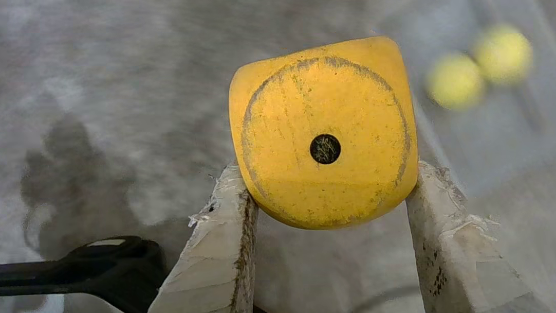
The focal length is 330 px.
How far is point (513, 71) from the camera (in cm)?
45.9
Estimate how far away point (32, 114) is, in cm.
53.4
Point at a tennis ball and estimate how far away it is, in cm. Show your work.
Location: (455, 81)
Endpoints: (444, 56), (463, 108)
Size in the image = √((463 − 444)² + (108 − 56)²) = 55 px
Real size ≈ 8.2 cm
Depth = focal length × real size ÷ size in the image = 330 × 8.2 ÷ 55 = 49.2 cm
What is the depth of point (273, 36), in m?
0.49
